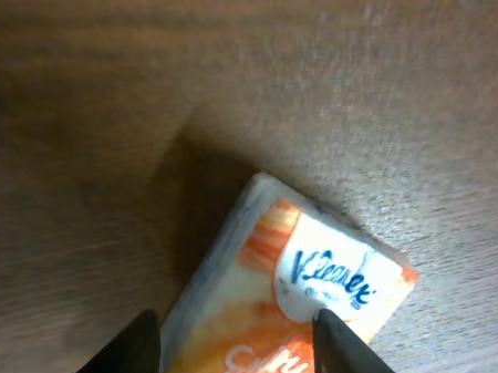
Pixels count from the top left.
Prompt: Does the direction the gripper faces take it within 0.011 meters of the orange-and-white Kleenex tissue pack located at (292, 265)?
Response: no

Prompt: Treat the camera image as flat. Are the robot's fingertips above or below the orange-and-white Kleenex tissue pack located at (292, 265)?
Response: below

